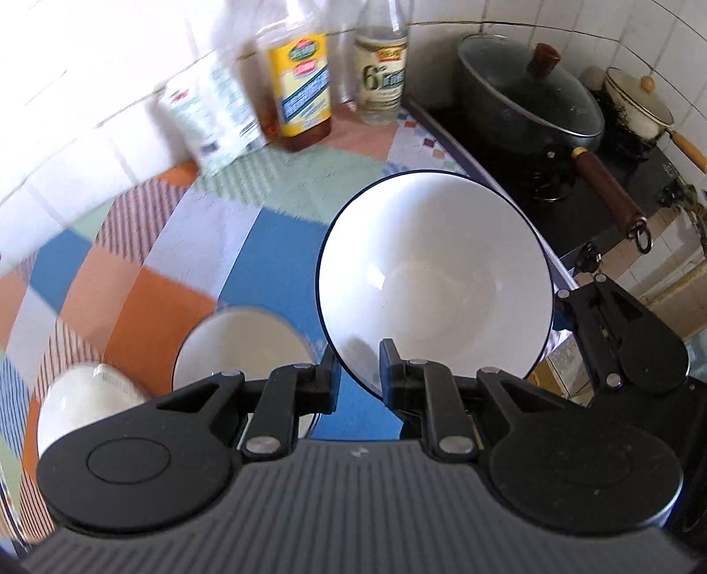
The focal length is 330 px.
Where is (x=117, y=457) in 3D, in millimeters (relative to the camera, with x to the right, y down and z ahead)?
(-50, 38, 47)

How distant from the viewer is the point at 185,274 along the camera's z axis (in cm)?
34.3

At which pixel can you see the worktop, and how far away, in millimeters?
(110,265), 346 millimeters

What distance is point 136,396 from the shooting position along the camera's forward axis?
246mm

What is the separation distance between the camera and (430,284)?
18.4cm

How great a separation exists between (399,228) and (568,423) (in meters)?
0.134

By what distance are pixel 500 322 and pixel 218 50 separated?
0.404 metres

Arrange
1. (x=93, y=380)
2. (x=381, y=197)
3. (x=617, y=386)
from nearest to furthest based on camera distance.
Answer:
(x=617, y=386) < (x=381, y=197) < (x=93, y=380)

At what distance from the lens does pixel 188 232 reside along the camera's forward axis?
0.366 m

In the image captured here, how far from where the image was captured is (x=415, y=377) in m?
0.101

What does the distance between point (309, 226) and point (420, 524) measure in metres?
0.348

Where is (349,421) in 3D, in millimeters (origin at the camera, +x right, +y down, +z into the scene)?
(-7, 135, 284)

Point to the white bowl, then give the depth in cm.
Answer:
[435, 282], 18.4 cm

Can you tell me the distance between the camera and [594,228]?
0.438 m

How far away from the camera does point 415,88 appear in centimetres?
49.4

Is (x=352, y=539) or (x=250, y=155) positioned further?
(x=250, y=155)

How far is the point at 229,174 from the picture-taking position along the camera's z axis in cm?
40.3

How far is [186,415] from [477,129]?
47.0 cm

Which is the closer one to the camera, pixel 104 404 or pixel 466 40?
pixel 104 404
